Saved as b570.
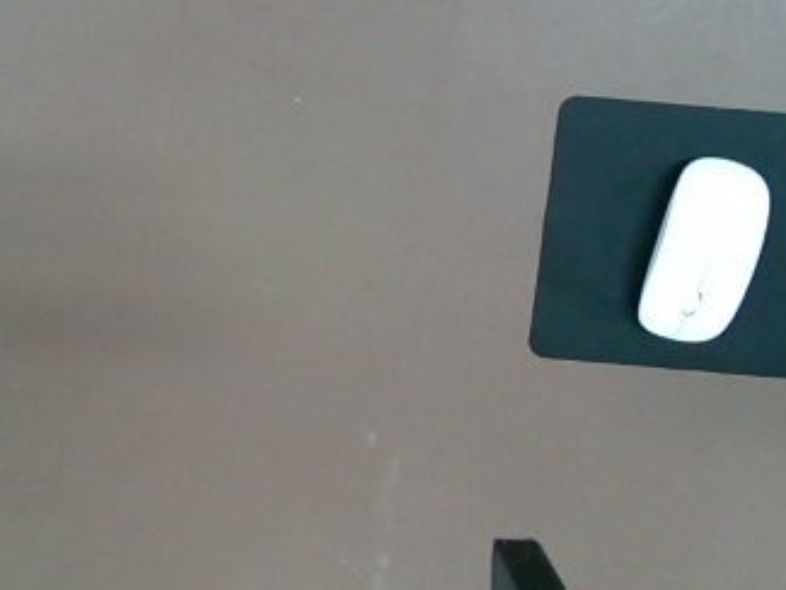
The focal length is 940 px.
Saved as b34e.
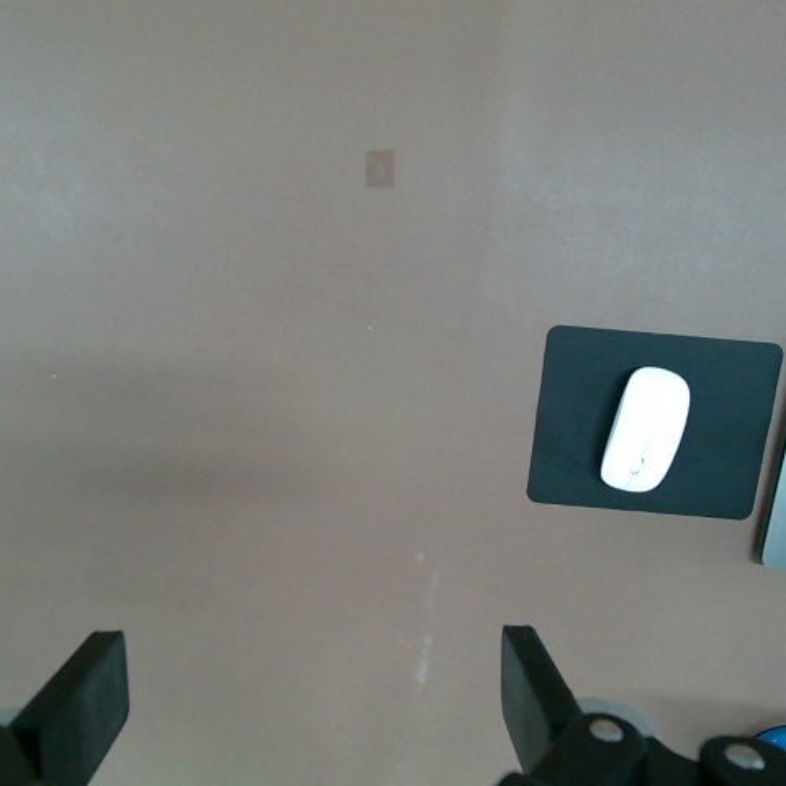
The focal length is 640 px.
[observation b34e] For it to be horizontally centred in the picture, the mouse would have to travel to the left.
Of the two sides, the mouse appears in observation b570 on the right.
